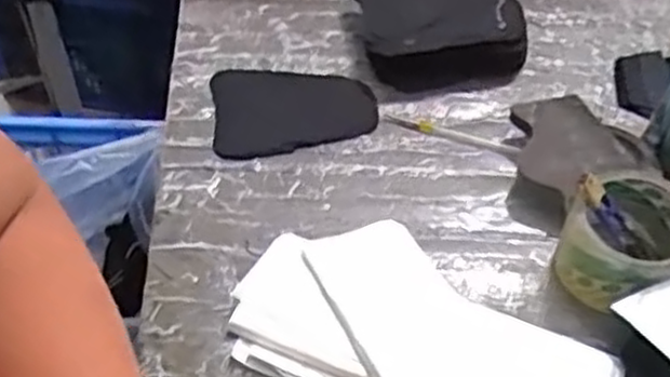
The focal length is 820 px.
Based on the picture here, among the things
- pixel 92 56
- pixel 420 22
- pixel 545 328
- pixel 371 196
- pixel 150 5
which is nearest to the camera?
pixel 545 328

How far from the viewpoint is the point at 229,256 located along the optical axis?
63.5cm

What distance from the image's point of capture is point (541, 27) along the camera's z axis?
2.713ft

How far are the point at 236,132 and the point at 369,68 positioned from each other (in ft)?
0.474

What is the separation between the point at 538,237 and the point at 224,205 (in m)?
0.254

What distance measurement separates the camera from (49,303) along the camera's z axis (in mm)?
373

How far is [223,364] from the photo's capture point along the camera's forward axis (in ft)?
1.895

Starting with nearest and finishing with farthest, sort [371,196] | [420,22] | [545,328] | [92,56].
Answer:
[545,328], [371,196], [420,22], [92,56]

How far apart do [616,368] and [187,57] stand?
468mm

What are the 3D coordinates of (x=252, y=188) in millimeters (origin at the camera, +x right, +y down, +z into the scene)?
(-70, 0, 685)

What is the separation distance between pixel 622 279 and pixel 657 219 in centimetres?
8.3

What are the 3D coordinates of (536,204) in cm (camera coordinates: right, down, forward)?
(16.4, 1.3, 67.8)

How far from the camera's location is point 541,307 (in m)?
0.617

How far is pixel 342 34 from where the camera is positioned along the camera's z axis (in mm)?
809

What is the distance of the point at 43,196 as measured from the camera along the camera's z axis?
400 millimetres

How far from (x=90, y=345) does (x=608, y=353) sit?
377 millimetres

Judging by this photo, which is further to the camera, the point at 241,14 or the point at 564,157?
the point at 241,14

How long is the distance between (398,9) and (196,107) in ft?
0.732

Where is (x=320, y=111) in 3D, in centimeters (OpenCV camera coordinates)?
(-1.3, -7.0, 74.3)

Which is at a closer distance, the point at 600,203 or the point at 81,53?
the point at 600,203

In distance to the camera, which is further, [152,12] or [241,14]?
[152,12]

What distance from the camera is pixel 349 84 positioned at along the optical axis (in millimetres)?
765

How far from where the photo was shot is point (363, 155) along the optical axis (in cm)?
71.1
